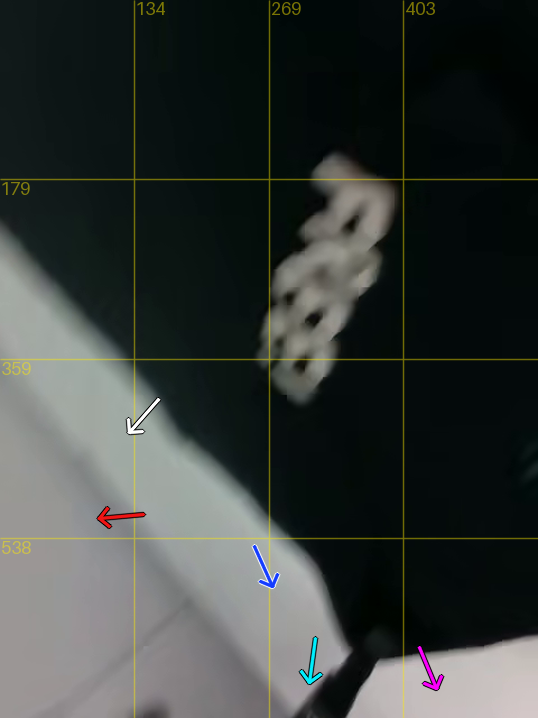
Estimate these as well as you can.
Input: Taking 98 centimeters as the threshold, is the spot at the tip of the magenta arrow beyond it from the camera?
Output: no
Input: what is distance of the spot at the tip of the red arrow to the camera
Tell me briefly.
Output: It's roughly 86.2 centimeters from the lens.
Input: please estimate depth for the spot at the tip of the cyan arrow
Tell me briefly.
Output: It's about 72.9 centimeters away.
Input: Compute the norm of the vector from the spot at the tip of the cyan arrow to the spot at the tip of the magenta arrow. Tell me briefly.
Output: Approximately 22.4 centimeters.
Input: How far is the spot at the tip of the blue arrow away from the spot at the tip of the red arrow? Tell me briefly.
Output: That's roughly 27.6 centimeters.
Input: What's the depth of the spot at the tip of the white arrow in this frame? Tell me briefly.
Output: I'd say 82.6 centimeters.
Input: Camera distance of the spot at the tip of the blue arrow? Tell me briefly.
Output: The spot at the tip of the blue arrow sits about 69.6 centimeters away.
